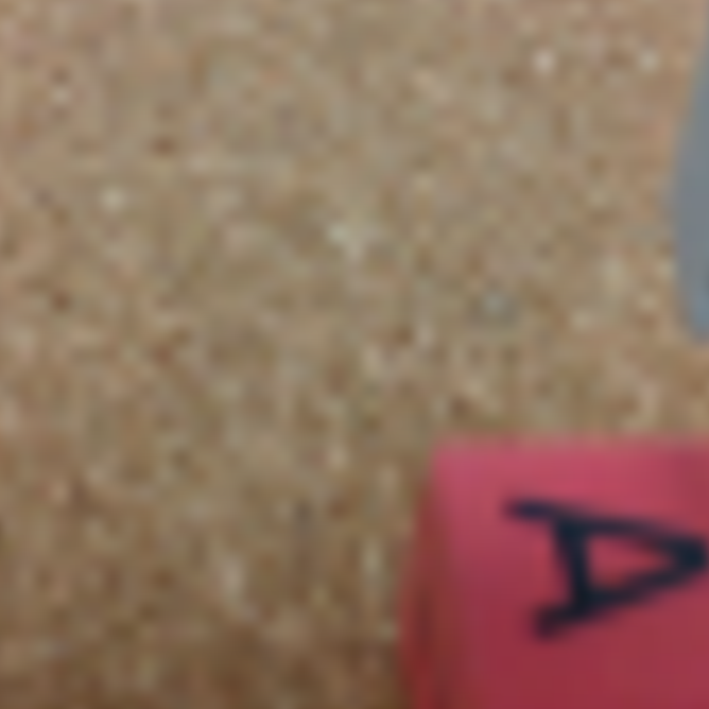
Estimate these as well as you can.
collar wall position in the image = Not in view
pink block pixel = (613, 665)
